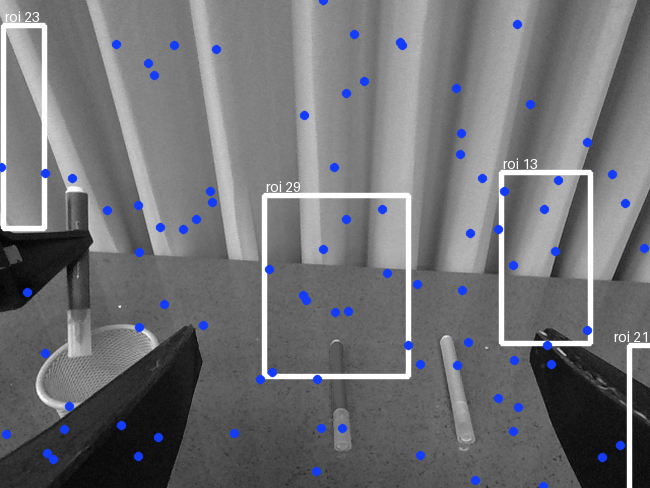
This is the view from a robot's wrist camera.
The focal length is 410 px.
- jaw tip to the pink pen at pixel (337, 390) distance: 33 centimeters
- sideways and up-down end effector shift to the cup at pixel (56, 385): left 22 centimeters, down 19 centimeters
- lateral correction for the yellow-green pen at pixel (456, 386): right 13 centimeters
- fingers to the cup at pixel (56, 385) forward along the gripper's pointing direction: 15 centimeters
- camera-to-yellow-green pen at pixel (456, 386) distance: 41 centimeters
